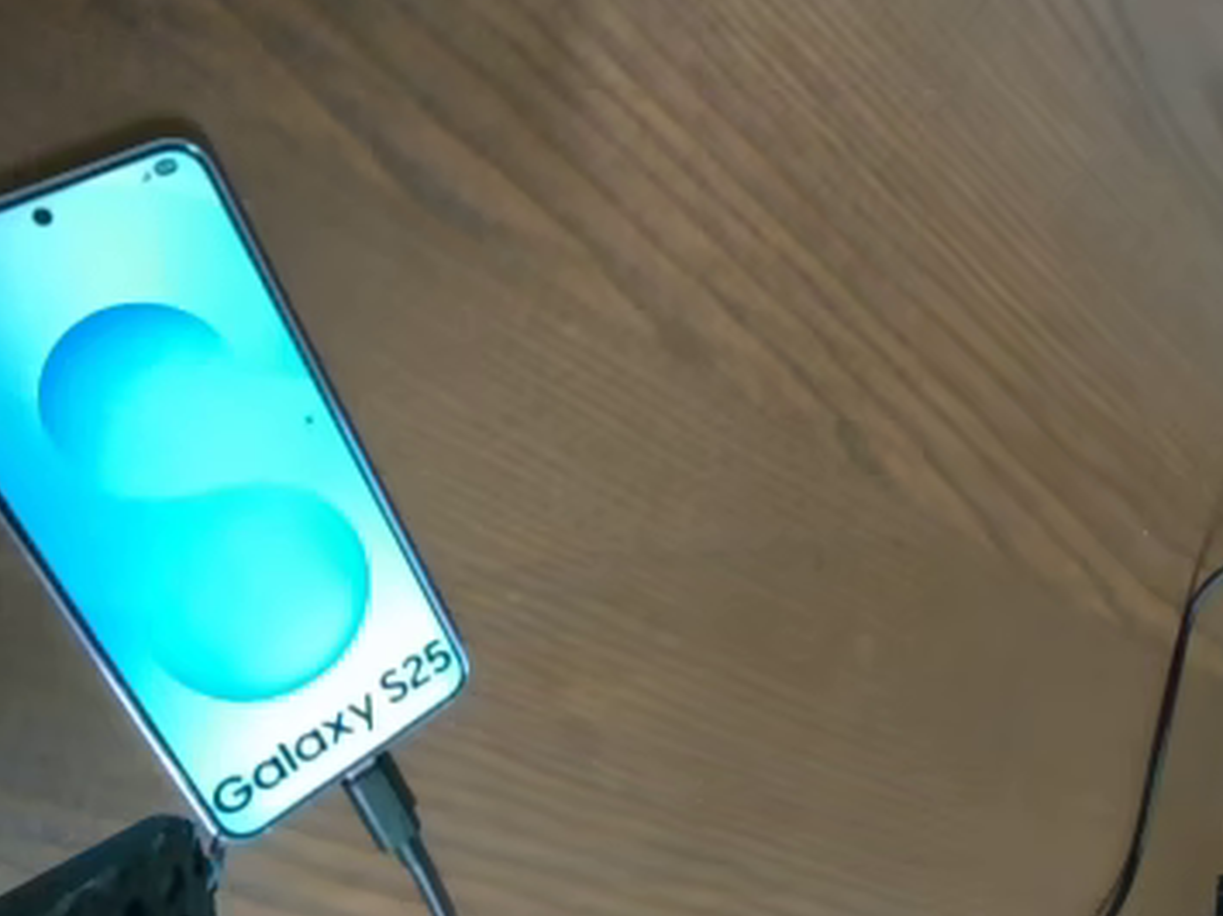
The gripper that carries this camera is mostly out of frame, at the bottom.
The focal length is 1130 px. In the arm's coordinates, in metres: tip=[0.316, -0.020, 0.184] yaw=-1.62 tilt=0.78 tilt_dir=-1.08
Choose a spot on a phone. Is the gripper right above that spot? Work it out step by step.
Phone: pixel (170, 490)
Where the gripper would land: (134, 589)
Offset right in the image ~ 0.008 m
Offset up in the image ~ 0.020 m
Image right, in the arm's axes = (cos(yaw), sin(yaw)) = (cos(-1.62), sin(-1.62)) = (-0.049, -0.999)
Image up, in the arm's axes = (-sin(yaw), cos(yaw)) = (0.999, -0.049)
Move = offset right * image right + offset up * image up = 0.008 * (-0.049, -0.999) + 0.020 * (0.999, -0.049) = (0.020, -0.009) m
Target = tip + move = (0.316, -0.020) + (0.020, -0.009) = (0.336, -0.029) m
Distance to move = sqrt(0.020**2 + (-0.009)**2) = 0.022 m
Lined up (within 0.02 m)? 0.022 >= 0.02, so no
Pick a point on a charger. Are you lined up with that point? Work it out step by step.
Charger: pixel (387, 800)
Where the gripper would land: (134, 589)
Offset right in the image ~ 0.058 m
Offset up in the image ~ -0.061 m
Image right, in the arm's axes = (cos(yaw), sin(yaw)) = (cos(-1.62), sin(-1.62)) = (-0.049, -0.999)
Image up, in the arm's axes = (-sin(yaw), cos(yaw)) = (0.999, -0.049)
Move = offset right * image right + offset up * image up = 0.058 * (-0.049, -0.999) + (-0.061) * (0.999, -0.049) = (-0.064, -0.055) m
Target = tip + move = (0.316, -0.020) + (-0.064, -0.055) = (0.252, -0.075) m
Distance to move = sqrt((-0.064)**2 + (-0.055)**2) = 0.084 m
Lined up (within 0.02 m)? 0.084 >= 0.02, so no
